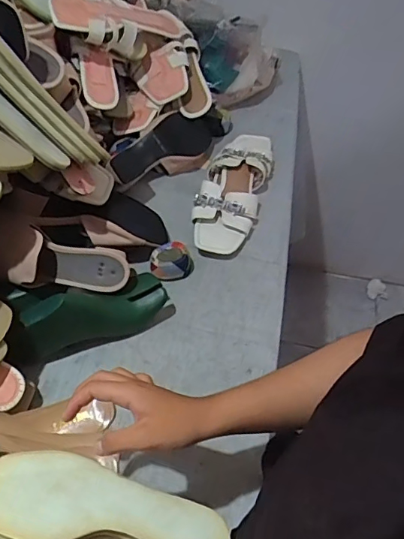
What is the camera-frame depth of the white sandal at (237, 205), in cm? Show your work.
Opposite edges: (249, 134), (211, 255)
Real size across the view ≈ 21.9 cm
Apparent size = √((249 − 211)² + (255 − 134)²) = 127 px
Focal length ≈ 490 px
Depth = focal length × real size / apparent size = 490 × 21.9 / 127 = 84.5 cm
